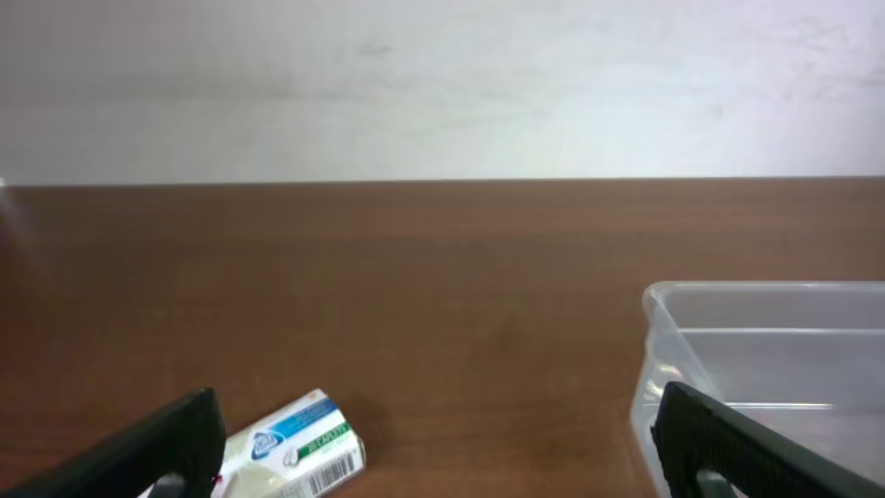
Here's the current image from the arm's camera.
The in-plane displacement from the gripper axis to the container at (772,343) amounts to 20cm right and 10cm down.
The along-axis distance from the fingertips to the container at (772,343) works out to 15cm.
